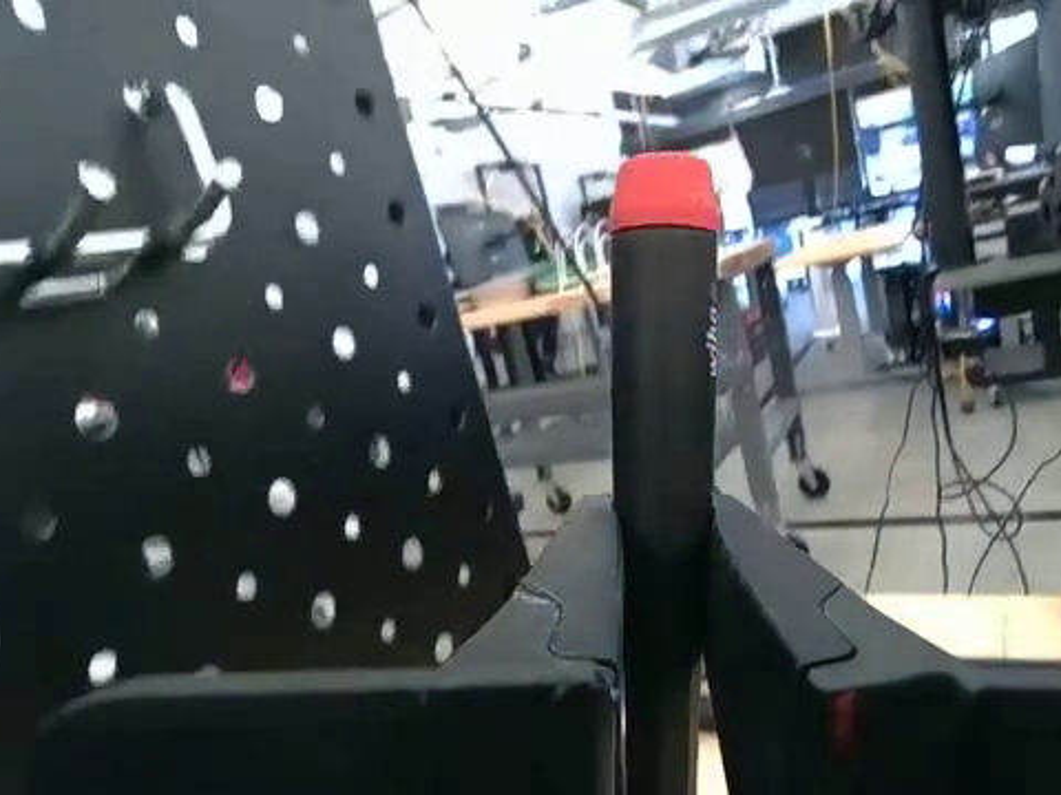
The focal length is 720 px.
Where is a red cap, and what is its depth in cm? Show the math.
Position in the image: (662, 197)
Opposite edges: (615, 192), (715, 192)
Size in pixels = 715 - 615 = 100 px
Actual size ≈ 1.2 cm
Depth = focal length * actual size / size in pixels = 720 * 1.2 / 100 = 8.6 cm
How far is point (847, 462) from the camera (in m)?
2.965
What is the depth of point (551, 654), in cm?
6.0
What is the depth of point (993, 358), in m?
3.572
